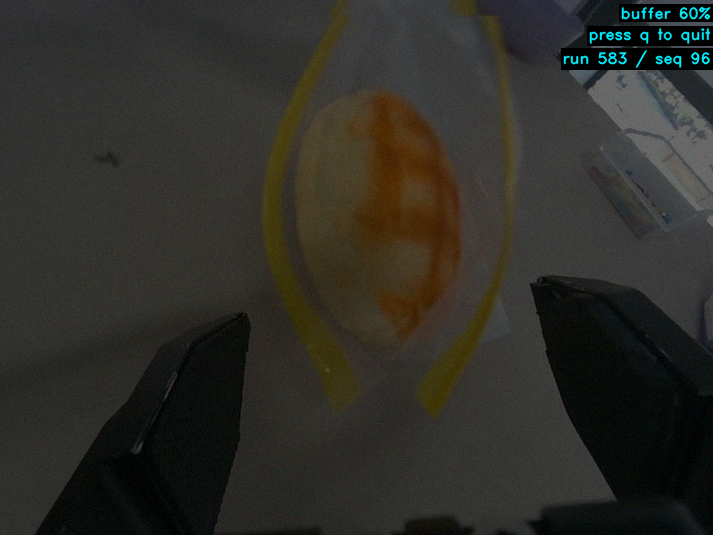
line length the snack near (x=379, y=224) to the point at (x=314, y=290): 1.7 inches
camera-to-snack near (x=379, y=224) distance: 5.5 inches
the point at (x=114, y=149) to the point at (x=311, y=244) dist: 3.3 inches
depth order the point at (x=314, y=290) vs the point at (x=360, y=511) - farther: The point at (x=314, y=290)
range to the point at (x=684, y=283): 14.6 inches
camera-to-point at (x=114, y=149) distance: 6.4 inches
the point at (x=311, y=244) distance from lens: 5.8 inches
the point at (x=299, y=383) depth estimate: 5.9 inches
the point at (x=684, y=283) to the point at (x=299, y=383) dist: 14.7 inches
